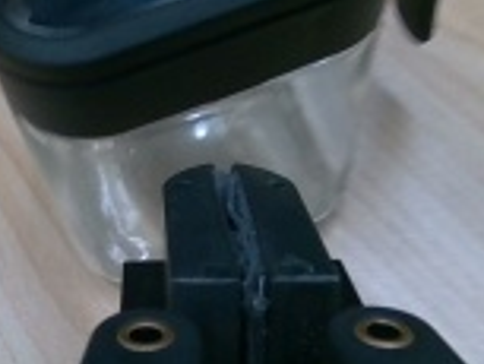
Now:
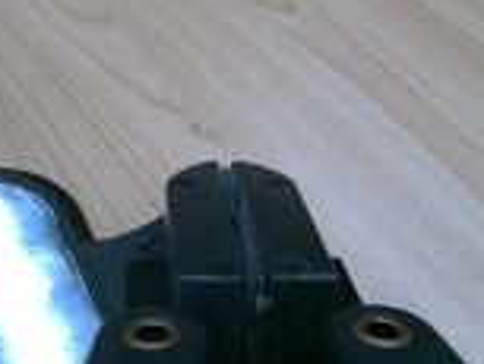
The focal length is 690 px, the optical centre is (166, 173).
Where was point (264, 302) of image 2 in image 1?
on the gripper
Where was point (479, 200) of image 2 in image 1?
out of view
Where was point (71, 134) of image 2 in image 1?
out of view
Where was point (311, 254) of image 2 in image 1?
on the gripper
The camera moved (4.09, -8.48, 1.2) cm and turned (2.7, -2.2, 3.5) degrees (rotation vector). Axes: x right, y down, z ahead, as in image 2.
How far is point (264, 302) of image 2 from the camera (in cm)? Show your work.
Same point in image 1: it moves with the camera, so can't triangulate
Estimated depth ≈ 7.9 cm
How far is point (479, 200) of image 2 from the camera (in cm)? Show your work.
Same point in image 1: out of view, so can't triangulate
Estimated depth ≈ 21.5 cm
